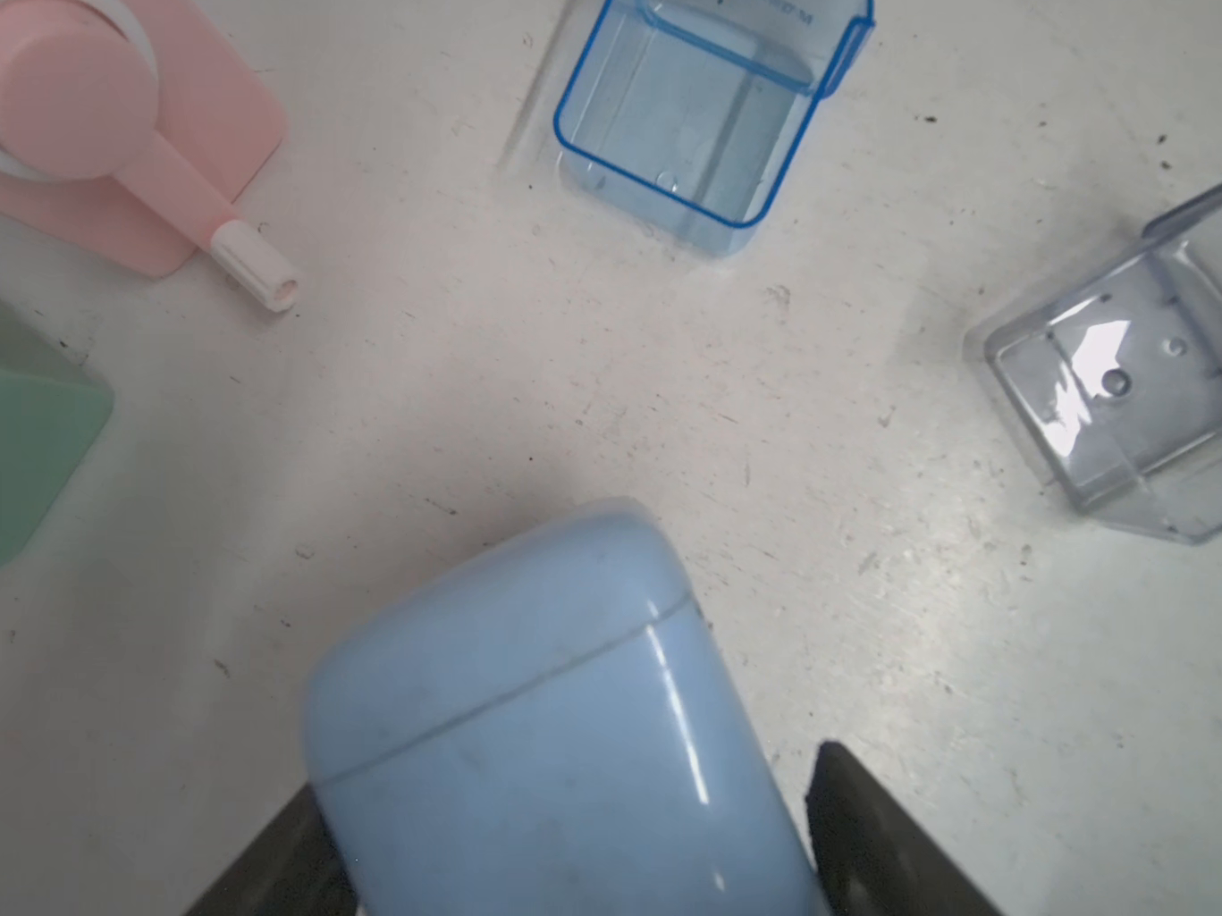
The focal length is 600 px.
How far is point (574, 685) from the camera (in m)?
0.07
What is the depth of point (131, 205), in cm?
13.7
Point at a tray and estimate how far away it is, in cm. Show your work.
Position in the image: (697, 96)
Edge pixels: (600, 11), (809, 124)
Span in pixels = √((809 − 600)² + (124 − 11)²) = 238 px
True span ≈ 6.2 cm
Distance from the camera = focal length × true span ÷ span in pixels = 600 × 6.2 ÷ 238 = 15.6 cm
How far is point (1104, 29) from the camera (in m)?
0.15
